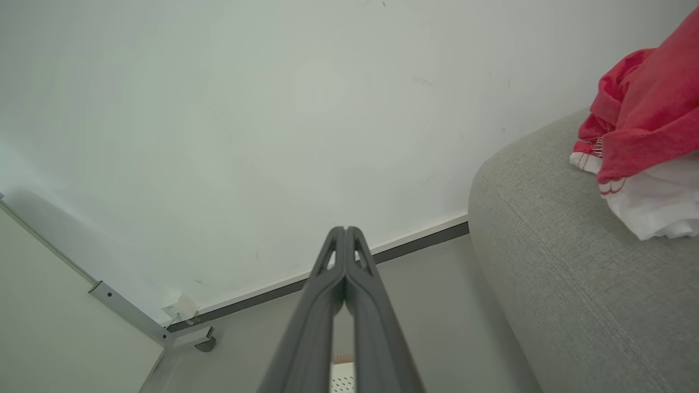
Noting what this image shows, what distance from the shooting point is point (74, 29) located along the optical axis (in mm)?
525

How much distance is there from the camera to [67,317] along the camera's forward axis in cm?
69.0

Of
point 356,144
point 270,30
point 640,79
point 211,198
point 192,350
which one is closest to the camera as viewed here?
point 640,79

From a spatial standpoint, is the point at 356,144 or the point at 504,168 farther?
the point at 356,144

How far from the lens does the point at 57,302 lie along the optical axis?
0.68 m

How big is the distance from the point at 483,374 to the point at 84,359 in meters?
0.99

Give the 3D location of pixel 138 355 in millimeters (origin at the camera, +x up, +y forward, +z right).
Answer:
(-431, 811, -654)

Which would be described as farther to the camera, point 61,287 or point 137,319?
point 137,319

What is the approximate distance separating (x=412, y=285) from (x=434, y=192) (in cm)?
25.8

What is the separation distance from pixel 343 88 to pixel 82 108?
2.095 feet

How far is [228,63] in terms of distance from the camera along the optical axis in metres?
0.56

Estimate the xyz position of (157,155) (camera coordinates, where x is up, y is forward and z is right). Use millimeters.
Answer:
(161, 682, -491)

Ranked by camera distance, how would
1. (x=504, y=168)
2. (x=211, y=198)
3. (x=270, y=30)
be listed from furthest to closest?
(x=211, y=198) → (x=270, y=30) → (x=504, y=168)

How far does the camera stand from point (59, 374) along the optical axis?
24.56 inches

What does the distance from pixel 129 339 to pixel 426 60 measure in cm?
112.8

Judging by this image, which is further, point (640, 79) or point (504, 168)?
point (504, 168)

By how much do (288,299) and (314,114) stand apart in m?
0.62

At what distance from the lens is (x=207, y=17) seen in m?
0.51

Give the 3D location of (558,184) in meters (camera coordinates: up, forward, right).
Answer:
(0.036, 0.284, 0.230)

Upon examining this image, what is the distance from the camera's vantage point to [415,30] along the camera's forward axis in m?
0.51

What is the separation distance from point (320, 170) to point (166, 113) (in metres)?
0.38

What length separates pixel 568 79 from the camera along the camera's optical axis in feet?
1.79

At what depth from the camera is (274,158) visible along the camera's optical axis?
26.45 inches
